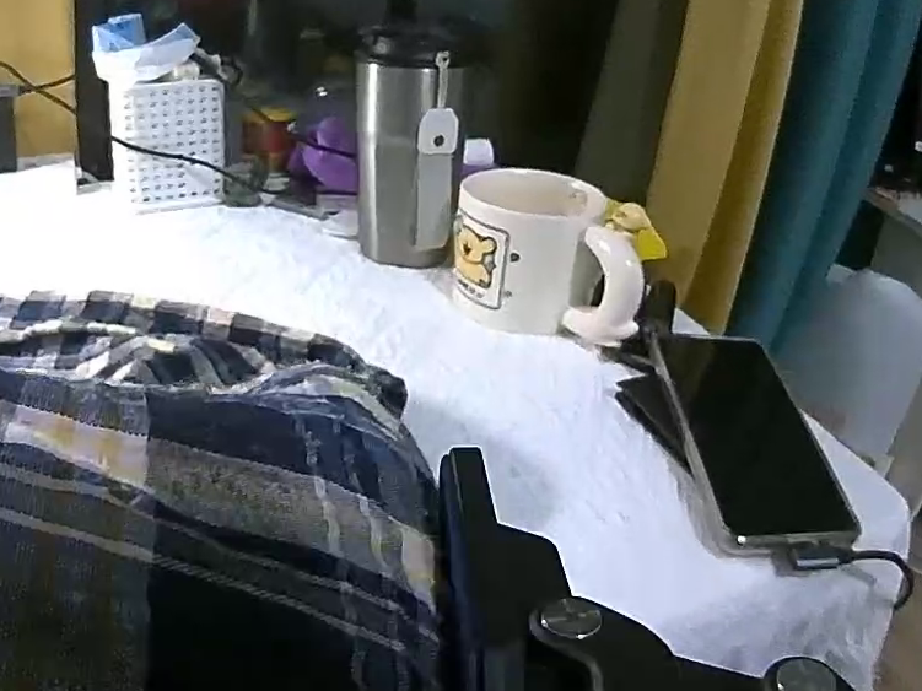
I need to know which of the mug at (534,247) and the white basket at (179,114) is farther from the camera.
the white basket

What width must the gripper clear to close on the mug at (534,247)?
4.7in

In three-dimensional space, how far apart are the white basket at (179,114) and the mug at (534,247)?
13.0in

